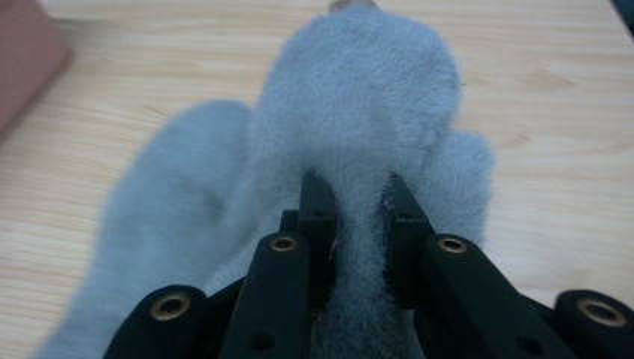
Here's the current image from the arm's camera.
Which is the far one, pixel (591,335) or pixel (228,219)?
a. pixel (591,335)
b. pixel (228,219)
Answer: b
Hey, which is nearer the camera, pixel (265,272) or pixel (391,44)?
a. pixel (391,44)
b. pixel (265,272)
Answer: b
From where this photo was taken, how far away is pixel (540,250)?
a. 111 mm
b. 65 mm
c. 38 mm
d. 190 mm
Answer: d
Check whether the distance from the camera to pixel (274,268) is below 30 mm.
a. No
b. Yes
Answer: a
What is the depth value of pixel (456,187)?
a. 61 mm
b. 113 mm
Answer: b
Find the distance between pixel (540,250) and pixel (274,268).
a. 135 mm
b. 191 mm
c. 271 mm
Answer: b
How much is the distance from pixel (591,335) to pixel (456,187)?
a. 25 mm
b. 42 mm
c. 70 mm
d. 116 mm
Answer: c
